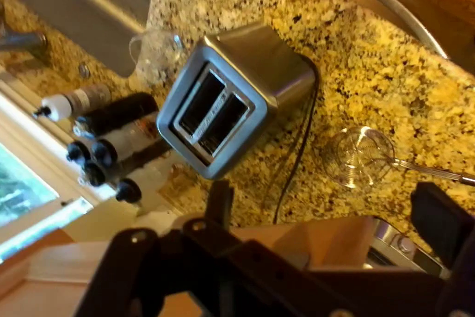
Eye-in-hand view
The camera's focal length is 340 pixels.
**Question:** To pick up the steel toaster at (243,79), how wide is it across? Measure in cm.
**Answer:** about 18.1 cm

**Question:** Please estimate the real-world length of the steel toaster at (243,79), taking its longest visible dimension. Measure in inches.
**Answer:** about 12.4 in

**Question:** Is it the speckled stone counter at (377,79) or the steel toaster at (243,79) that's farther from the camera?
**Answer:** the speckled stone counter

